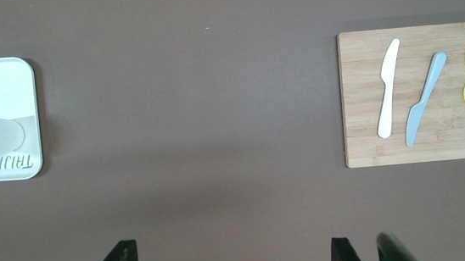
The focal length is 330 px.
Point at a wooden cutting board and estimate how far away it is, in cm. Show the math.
Location: (454, 131)
Edge pixels: (430, 25), (441, 159)
Size in the image = √((441 - 430)² + (159 - 25)²) = 134 px
True size ≈ 23.7 cm
Distance = focal length · true size / size in the image = 330 · 23.7 / 134 = 58.4 cm
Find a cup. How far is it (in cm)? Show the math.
Location: (3, 135)
Edge pixels: (3, 119), (3, 154)
Size in the image = 154 - 119 = 35 px
True size ≈ 6.2 cm
Distance = focal length · true size / size in the image = 330 · 6.2 / 35 = 58.5 cm
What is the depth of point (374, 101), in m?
0.574
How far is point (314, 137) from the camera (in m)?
0.590
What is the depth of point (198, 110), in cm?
59.0
